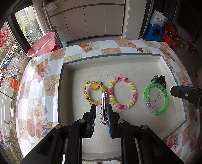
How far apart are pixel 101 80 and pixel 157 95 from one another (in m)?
0.148

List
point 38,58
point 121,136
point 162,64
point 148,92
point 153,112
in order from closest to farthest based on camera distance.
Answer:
1. point 121,136
2. point 153,112
3. point 148,92
4. point 162,64
5. point 38,58

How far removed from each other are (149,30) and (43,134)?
168.8 centimetres

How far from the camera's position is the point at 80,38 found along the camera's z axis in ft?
3.657

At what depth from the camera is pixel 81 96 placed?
0.166 m

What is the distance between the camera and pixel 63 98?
14.8 cm

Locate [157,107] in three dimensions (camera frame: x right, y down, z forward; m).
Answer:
(0.133, 0.051, 0.144)

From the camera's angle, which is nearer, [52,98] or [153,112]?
[153,112]

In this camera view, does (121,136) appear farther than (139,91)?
No

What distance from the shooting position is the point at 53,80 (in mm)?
191

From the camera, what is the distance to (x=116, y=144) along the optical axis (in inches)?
4.75

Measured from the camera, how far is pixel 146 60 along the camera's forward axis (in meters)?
0.197

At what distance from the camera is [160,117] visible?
135mm

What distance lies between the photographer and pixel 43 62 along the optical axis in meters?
0.221

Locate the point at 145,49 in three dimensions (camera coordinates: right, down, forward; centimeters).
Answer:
(16.6, -13.9, 23.6)

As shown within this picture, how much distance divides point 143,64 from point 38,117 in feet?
1.083

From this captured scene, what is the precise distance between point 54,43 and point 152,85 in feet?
2.983
